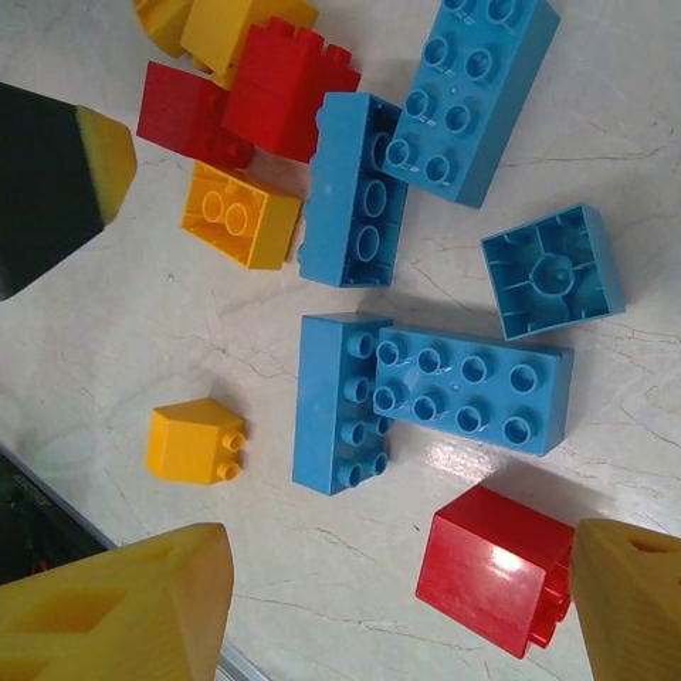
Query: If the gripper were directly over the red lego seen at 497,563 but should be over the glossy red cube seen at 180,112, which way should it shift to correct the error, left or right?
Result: Left.
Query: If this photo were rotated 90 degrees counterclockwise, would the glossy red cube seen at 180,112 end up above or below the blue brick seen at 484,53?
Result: Below.
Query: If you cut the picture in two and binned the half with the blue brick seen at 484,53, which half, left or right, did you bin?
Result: Right.
